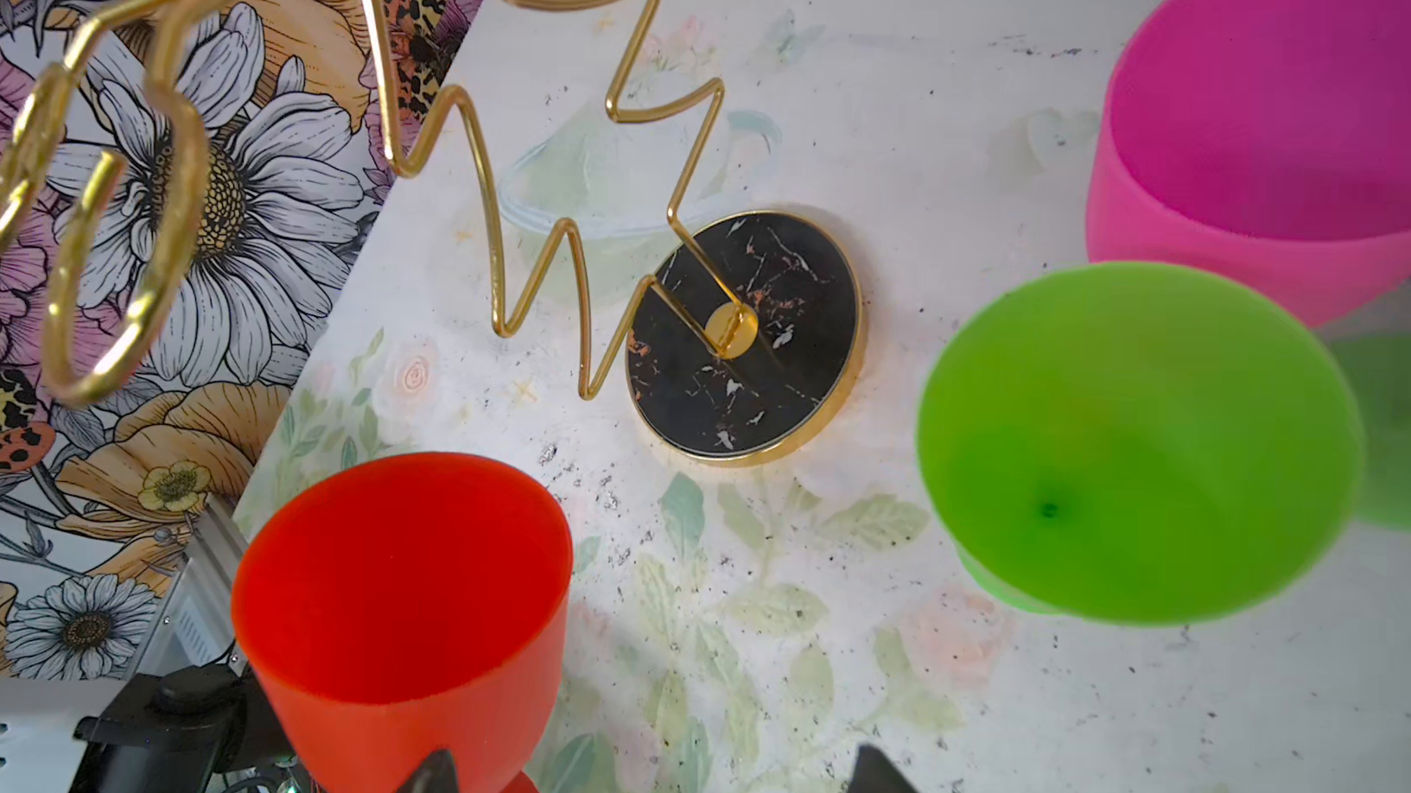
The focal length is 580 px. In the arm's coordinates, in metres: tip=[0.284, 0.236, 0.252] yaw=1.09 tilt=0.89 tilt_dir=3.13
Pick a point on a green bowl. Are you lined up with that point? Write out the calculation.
Green bowl: at (1143, 437)
Where the gripper would land if it went straight down: (881, 683)
Offset right in the image ≈ 0.106 m
Offset up in the image ≈ 0.079 m
Image right, in the arm's axes = (cos(yaw), sin(yaw)) = (cos(1.09), sin(1.09)) = (0.462, 0.887)
Image up, in the arm's axes = (-sin(yaw), cos(yaw)) = (-0.887, 0.462)
Move = offset right × image right + offset up × image up = 0.106 × (0.462, 0.887) + 0.079 × (-0.887, 0.462) = (-0.021, 0.131) m
New position = tip + move = (0.284, 0.236) + (-0.021, 0.131) = (0.263, 0.367) m
Length of the move = √((-0.021)² + 0.131²) = 0.133 m
Lined up (within 0.02 m)? 0.133 ≥ 0.02, so no
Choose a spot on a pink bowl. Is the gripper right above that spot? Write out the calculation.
Pink bowl: at (1299, 153)
Where the gripper would land if it went straight down: (881, 683)
Offset right in the image ≈ 0.158 m
Offset up in the image ≈ 0.157 m
Image right, in the arm's axes = (cos(yaw), sin(yaw)) = (cos(1.09), sin(1.09)) = (0.462, 0.887)
Image up, in the arm's axes = (-sin(yaw), cos(yaw)) = (-0.887, 0.462)
Move = offset right × image right + offset up × image up = 0.158 × (0.462, 0.887) + 0.157 × (-0.887, 0.462) = (-0.066, 0.213) m
New position = tip + move = (0.284, 0.236) + (-0.066, 0.213) = (0.218, 0.449) m
Length of the move = √((-0.066)² + 0.213²) = 0.223 m
Lined up (within 0.02 m)? 0.223 ≥ 0.02, so no
